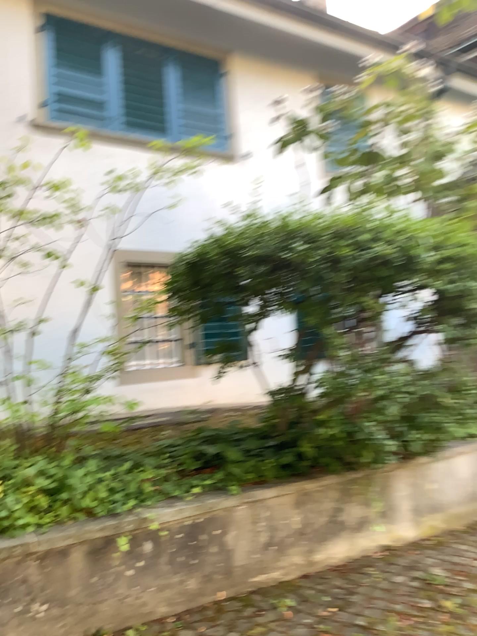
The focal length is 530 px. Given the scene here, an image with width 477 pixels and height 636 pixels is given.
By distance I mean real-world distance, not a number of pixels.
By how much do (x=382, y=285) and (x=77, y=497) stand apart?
5.91 feet

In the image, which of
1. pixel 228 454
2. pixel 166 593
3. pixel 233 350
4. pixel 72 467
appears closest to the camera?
pixel 166 593

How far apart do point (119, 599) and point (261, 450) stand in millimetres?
1168

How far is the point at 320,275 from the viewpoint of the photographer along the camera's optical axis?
100.0 inches

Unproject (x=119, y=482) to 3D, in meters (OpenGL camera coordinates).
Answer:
(-0.60, -0.87, -2.69)

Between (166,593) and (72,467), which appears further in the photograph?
(72,467)

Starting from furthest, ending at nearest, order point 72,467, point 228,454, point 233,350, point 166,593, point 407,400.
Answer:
point 233,350, point 228,454, point 407,400, point 72,467, point 166,593

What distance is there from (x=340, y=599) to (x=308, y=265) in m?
1.65

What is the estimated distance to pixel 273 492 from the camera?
2.88 m

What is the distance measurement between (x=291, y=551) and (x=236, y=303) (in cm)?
140

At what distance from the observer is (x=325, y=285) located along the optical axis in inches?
101

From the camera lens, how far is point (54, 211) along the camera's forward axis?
2.59 metres

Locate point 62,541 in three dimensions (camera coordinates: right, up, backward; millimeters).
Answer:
(-751, -987, -2260)

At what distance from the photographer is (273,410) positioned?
313cm

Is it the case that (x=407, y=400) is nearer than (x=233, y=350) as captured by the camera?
Yes

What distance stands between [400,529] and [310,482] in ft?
2.72

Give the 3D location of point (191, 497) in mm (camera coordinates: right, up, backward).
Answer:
(-235, -947, -2691)

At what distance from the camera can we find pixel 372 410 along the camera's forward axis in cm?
287

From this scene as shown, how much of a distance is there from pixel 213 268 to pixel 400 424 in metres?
1.34

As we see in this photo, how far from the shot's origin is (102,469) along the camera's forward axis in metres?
2.84

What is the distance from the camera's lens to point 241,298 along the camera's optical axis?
2848 millimetres

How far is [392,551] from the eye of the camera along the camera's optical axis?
10.5ft

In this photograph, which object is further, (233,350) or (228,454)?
(233,350)
